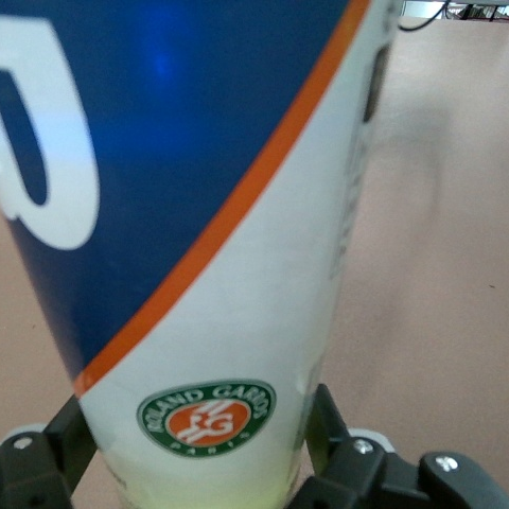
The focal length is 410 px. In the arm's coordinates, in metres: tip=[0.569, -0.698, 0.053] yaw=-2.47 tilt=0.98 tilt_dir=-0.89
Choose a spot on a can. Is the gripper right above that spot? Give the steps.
Can: pixel (172, 145)
Where the gripper would land: (212, 477)
Error right in the image ≈ 0.005 m (measured in the arm's xy plane; from this camera angle, the point appears left of the landing spot)
Error up in the image ≈ -0.036 m (measured in the arm's xy plane; from this camera angle, the point appears above the landing spot)
Image right, in the arm's axes = (cos(yaw), sin(yaw)) = (cos(-2.47), sin(-2.47)) = (-0.783, -0.622)
Image up, in the arm's axes = (-sin(yaw), cos(yaw)) = (0.622, -0.783)
Move = error right × image right + error up × image up = 0.005 × (-0.783, -0.622) + (-0.036) × (0.622, -0.783) = (-0.026, 0.025) m
Goal = tip + move = (0.569, -0.698) + (-0.026, 0.025) = (0.543, -0.673) m
Length of the move = √((-0.026)² + 0.025²) = 0.036 m
Lined up (within 0.02 m)? 0.036 ≥ 0.02, so no
